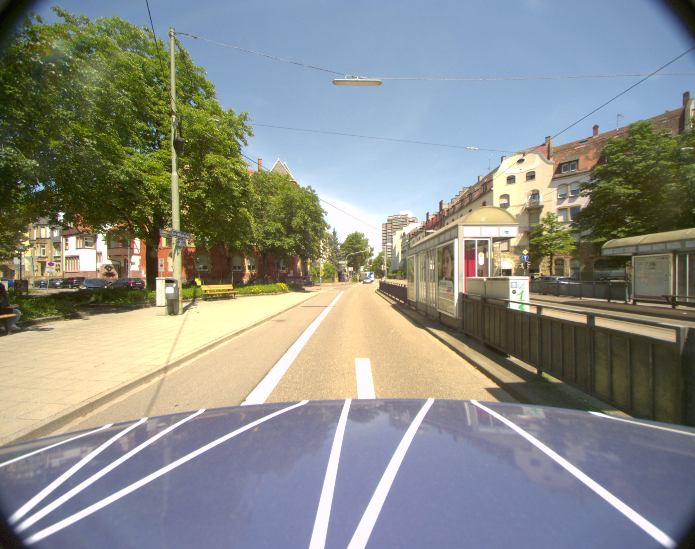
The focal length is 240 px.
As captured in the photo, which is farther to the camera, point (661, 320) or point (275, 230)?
point (275, 230)

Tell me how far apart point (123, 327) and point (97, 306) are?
6104mm

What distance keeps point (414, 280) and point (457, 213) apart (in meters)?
49.9

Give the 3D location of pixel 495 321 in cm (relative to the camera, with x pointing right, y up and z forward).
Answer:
(248, -75, 414)

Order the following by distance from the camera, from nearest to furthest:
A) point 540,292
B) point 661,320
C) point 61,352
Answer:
point 61,352 < point 661,320 < point 540,292

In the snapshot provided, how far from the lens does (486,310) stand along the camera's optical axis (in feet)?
15.1

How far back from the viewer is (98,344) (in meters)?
5.50

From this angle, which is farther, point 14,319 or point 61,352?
point 14,319

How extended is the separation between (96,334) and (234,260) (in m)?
30.6

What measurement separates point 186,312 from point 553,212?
4470cm

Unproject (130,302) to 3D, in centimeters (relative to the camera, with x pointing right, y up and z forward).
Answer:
(-971, -114, 1084)

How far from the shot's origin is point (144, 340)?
598cm

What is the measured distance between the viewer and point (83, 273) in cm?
4072

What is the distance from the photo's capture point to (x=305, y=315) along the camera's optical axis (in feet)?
33.8

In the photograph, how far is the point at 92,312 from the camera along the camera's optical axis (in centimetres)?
1010

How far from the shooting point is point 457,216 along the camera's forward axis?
173ft

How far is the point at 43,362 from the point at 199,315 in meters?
5.06

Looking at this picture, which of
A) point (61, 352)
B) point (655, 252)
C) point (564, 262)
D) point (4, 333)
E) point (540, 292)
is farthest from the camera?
point (564, 262)

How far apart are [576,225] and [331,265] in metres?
38.4

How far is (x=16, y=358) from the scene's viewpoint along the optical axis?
4513mm

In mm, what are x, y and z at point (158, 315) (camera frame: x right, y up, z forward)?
(-6500, -1293, 8337)

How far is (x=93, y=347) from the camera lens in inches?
208

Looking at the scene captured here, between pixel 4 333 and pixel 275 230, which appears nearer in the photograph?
pixel 4 333
